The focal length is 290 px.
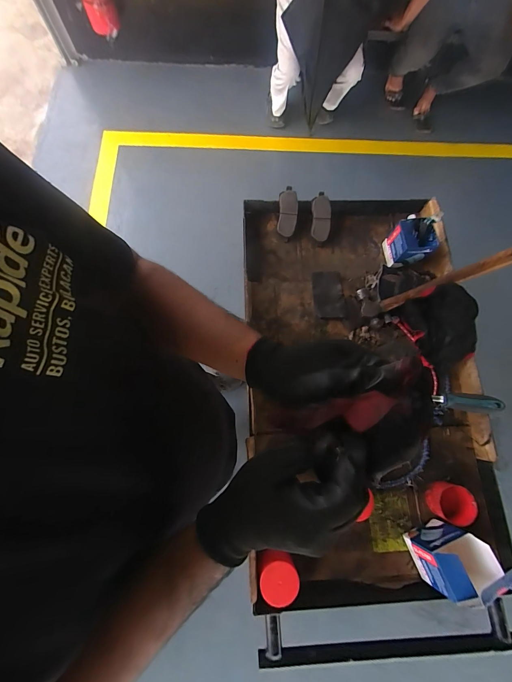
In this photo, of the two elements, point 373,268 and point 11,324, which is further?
point 373,268

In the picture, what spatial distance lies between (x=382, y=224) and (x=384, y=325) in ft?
0.973

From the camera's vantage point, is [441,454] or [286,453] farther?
[441,454]

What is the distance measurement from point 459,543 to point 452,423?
225 millimetres

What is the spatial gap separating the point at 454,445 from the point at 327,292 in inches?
16.33

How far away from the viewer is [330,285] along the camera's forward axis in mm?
674

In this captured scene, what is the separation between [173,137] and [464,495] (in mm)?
2310

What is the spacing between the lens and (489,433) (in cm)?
56.8

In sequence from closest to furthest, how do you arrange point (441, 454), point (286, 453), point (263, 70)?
point (286, 453) → point (441, 454) → point (263, 70)

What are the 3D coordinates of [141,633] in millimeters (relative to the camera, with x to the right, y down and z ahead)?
(-99, 253, 256)

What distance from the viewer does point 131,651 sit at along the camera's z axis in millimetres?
256

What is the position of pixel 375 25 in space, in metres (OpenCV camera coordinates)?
(0.743, -1.964, 1.759)

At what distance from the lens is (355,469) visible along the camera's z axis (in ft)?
0.749

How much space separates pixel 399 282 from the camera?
688 millimetres

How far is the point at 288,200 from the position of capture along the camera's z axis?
687mm

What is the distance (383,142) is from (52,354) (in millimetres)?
2605

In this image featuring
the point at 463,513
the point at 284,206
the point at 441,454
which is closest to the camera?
the point at 463,513

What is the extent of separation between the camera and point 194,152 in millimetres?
1936

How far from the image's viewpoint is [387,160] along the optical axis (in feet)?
6.864

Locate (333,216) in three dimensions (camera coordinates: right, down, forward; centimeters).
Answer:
(20.1, -32.3, 73.7)

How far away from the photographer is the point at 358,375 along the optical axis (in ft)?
0.844

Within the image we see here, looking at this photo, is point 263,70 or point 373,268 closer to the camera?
point 373,268

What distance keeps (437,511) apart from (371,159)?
2.274 metres
